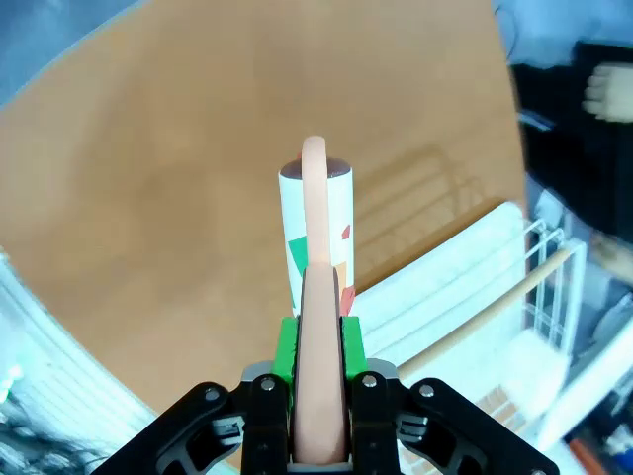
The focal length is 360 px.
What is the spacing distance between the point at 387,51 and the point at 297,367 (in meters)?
0.308

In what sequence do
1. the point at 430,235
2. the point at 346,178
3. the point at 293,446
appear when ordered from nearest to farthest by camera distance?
the point at 293,446 → the point at 346,178 → the point at 430,235

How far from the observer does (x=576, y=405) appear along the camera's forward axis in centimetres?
95.7

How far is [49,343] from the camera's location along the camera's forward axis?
400 mm

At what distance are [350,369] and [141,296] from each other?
0.294m

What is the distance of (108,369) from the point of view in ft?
1.181

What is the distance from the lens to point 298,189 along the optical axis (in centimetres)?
16.9

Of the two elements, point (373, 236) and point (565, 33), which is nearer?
point (373, 236)

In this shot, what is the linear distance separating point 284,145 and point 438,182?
18.5 centimetres

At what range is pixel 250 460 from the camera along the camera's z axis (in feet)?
0.246

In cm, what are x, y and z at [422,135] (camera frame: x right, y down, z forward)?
(11.4, -11.5, 35.9)

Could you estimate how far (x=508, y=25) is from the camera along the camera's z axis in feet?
3.786

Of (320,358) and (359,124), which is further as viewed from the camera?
(359,124)

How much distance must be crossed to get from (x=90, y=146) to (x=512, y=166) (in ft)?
1.585

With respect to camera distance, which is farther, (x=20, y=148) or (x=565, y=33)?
(x=565, y=33)

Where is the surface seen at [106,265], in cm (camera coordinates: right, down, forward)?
(-20.6, 2.2, 31.3)

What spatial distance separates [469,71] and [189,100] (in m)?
0.295

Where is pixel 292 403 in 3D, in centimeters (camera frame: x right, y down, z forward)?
(-0.7, 4.9, 10.3)

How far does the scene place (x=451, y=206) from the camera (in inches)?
16.20

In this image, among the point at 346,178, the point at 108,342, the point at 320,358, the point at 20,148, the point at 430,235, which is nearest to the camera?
the point at 320,358

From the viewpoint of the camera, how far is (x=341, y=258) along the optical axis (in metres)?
0.182

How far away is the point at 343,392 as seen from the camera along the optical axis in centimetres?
10.7

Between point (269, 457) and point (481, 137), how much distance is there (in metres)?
0.411
